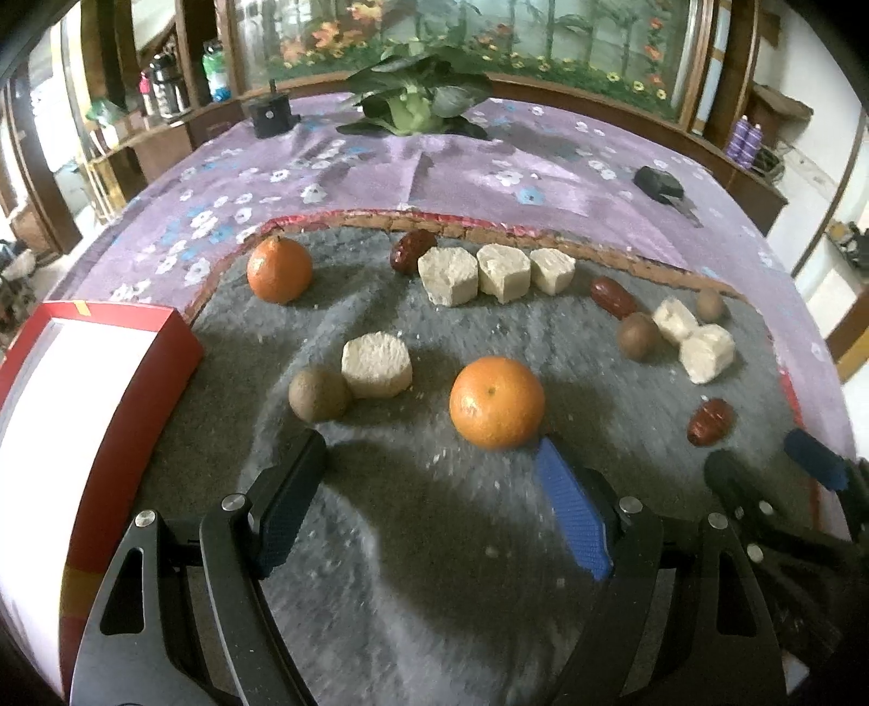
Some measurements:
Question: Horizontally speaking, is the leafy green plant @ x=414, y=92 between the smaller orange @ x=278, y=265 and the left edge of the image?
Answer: no

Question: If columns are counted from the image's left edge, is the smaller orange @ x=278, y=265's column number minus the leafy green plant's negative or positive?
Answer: negative

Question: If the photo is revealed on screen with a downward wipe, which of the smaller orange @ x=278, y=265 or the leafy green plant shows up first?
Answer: the leafy green plant

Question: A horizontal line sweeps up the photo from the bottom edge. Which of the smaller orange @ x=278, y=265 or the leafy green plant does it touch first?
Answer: the smaller orange

